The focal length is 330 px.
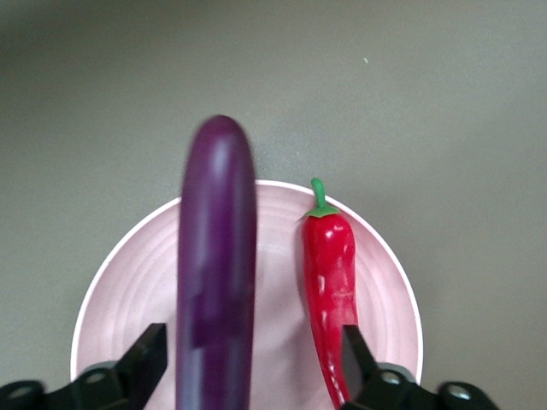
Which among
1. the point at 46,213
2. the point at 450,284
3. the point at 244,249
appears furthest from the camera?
the point at 450,284

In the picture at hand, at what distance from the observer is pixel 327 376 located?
195mm

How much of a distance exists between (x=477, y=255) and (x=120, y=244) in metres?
0.231

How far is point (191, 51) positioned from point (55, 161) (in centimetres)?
11.1

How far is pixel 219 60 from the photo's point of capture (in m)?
0.219

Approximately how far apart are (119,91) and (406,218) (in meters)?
0.207

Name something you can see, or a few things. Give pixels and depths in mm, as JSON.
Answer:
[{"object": "chili", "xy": [330, 272], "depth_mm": 190}, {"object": "plate", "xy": [128, 282], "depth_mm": 192}, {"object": "eggplant", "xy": [217, 256], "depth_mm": 162}]

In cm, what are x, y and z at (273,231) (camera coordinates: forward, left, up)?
(20.5, 0.1, -1.4)

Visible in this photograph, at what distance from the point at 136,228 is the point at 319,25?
0.180 meters

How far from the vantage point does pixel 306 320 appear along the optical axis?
21.1 centimetres

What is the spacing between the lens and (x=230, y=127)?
192 mm

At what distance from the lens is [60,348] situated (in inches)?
7.81

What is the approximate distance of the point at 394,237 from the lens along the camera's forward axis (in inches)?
8.83

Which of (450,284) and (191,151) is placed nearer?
(191,151)

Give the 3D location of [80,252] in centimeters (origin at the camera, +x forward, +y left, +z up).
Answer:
(20.3, 12.0, -2.7)

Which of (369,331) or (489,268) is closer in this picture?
(369,331)

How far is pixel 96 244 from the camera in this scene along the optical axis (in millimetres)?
204

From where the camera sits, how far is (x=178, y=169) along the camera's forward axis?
21.2cm
